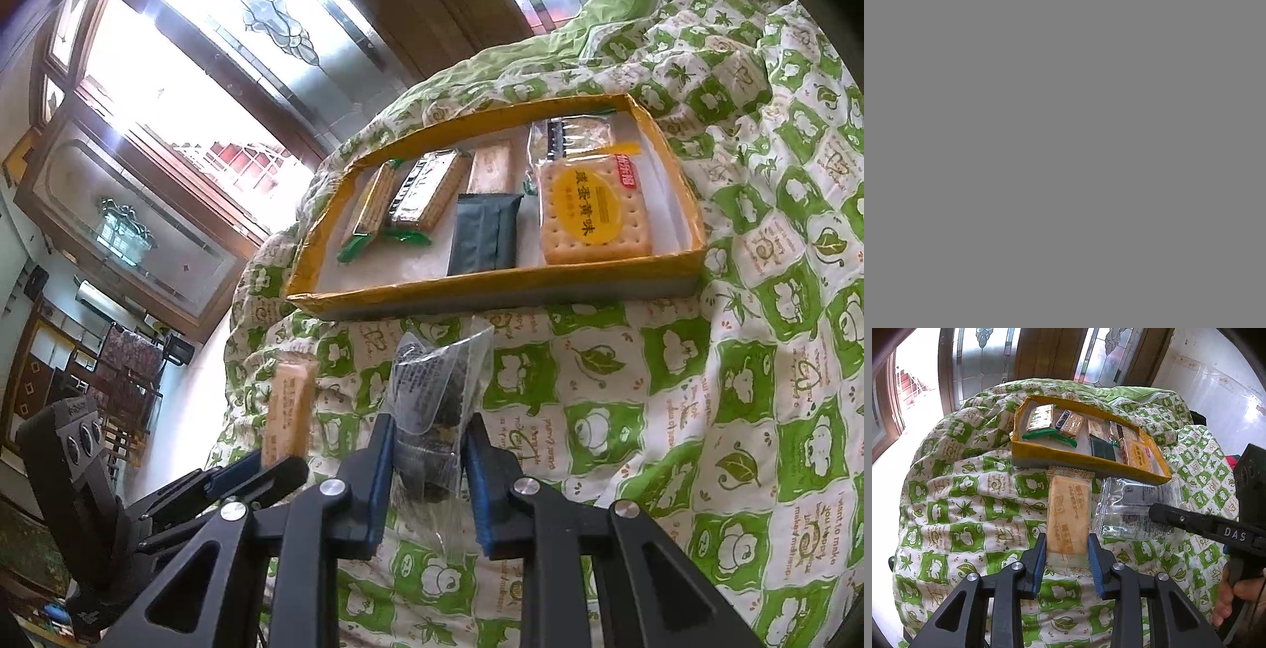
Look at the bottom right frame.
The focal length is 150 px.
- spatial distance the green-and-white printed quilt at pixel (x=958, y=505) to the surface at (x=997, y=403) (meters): 0.20
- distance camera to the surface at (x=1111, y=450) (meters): 0.27
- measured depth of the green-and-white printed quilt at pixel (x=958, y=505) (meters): 0.15
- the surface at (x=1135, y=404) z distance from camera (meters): 0.44
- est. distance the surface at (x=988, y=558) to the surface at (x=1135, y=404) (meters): 0.62
